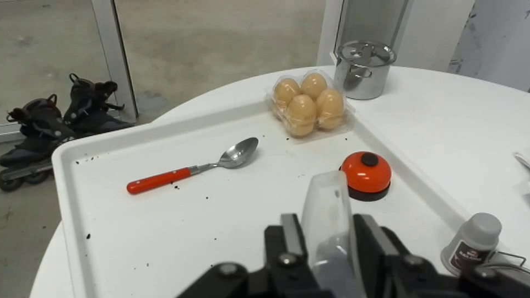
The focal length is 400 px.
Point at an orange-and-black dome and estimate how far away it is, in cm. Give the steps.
Pixel: (366, 173)
Edge pixels: (358, 151), (377, 199)
Size in pixels = √((377 - 358)² + (199 - 151)²) = 52 px
True size ≈ 6.7 cm
Depth = focal length · true size / size in pixels = 400 · 6.7 / 52 = 51.5 cm
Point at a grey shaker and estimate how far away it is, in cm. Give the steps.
Pixel: (474, 243)
Edge pixels: (448, 269), (497, 220)
Size in pixels = √((497 - 448)² + (269 - 220)²) = 69 px
True size ≈ 7.4 cm
Depth = focal length · true size / size in pixels = 400 · 7.4 / 69 = 42.9 cm
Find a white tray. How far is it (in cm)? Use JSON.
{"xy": [162, 231], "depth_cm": 49.9}
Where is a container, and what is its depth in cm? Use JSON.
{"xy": [329, 209], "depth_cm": 18.9}
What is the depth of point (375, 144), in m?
0.60
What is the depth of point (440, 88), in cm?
71.7
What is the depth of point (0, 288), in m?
1.33
